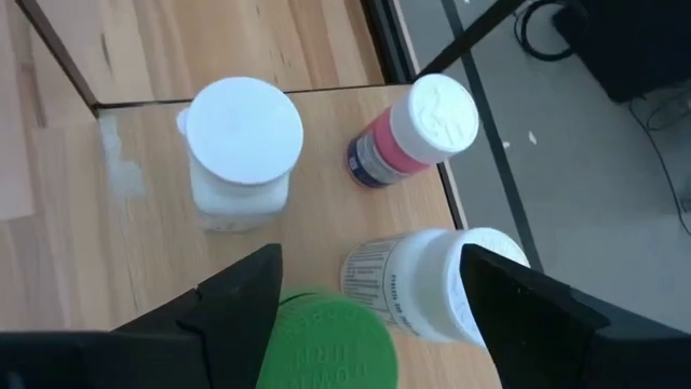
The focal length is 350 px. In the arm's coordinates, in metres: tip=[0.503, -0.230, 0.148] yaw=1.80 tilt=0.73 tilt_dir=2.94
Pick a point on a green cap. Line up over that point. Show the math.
Green cap: at (327, 340)
Where the gripper would land: (301, 274)
Offset right in the image ≈ -0.015 m (measured in the arm's xy plane; from this camera angle, the point appears right of the landing spot)
Offset up in the image ≈ -0.025 m
Image right, in the arm's axes = (cos(yaw), sin(yaw)) = (cos(1.80), sin(1.80)) = (-0.227, 0.974)
Image up, in the arm's axes = (-sin(yaw), cos(yaw)) = (-0.974, -0.227)
Move = offset right * image right + offset up * image up = -0.015 * (-0.227, 0.974) + (-0.025) * (-0.974, -0.227) = (0.028, -0.009) m
Target = tip + move = (0.503, -0.230) + (0.028, -0.009) = (0.531, -0.239) m
Length of the move = sqrt(0.028^2 + (-0.009)^2) = 0.029 m
Already lined up (within 0.02 m)? 0.029 >= 0.02, so no
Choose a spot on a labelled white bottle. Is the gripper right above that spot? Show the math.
Labelled white bottle: at (433, 286)
Where the gripper would land: (301, 274)
Offset right in the image ≈ 0.030 m
Offset up in the image ≈ -0.009 m
Image right, in the arm's axes = (cos(yaw), sin(yaw)) = (cos(1.80), sin(1.80)) = (-0.227, 0.974)
Image up, in the arm's axes = (-sin(yaw), cos(yaw)) = (-0.974, -0.227)
Move = offset right * image right + offset up * image up = 0.030 * (-0.227, 0.974) + (-0.009) * (-0.974, -0.227) = (0.002, 0.031) m
Target = tip + move = (0.503, -0.230) + (0.002, 0.031) = (0.505, -0.199) m
Length of the move = sqrt(0.002^2 + 0.031^2) = 0.031 m
Lined up (within 0.02 m)? 0.031 >= 0.02, so no
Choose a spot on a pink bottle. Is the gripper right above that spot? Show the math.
Pink bottle: at (416, 129)
Where the gripper would land: (301, 274)
Offset right in the image ≈ 0.031 m
Offset up in the image ≈ 0.058 m
Image right, in the arm's axes = (cos(yaw), sin(yaw)) = (cos(1.80), sin(1.80)) = (-0.227, 0.974)
Image up, in the arm's axes = (-sin(yaw), cos(yaw)) = (-0.974, -0.227)
Move = offset right * image right + offset up * image up = 0.031 * (-0.227, 0.974) + 0.058 * (-0.974, -0.227) = (-0.064, 0.017) m
Target = tip + move = (0.503, -0.230) + (-0.064, 0.017) = (0.439, -0.213) m
Length of the move = sqrt((-0.064)^2 + 0.017^2) = 0.066 m
Lined up (within 0.02 m)? 0.066 >= 0.02, so no
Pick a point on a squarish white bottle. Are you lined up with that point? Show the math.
Squarish white bottle: at (240, 151)
Where the gripper would land: (301, 274)
Offset right in the image ≈ -0.042 m
Offset up in the image ≈ 0.034 m
Image right, in the arm's axes = (cos(yaw), sin(yaw)) = (cos(1.80), sin(1.80)) = (-0.227, 0.974)
Image up, in the arm's axes = (-sin(yaw), cos(yaw)) = (-0.974, -0.227)
Move = offset right * image right + offset up * image up = -0.042 * (-0.227, 0.974) + 0.034 * (-0.974, -0.227) = (-0.024, -0.049) m
Target = tip + move = (0.503, -0.230) + (-0.024, -0.049) = (0.479, -0.279) m
Length of the move = sqrt((-0.024)^2 + (-0.049)^2) = 0.055 m
Lined up (within 0.02 m)? 0.055 >= 0.02, so no
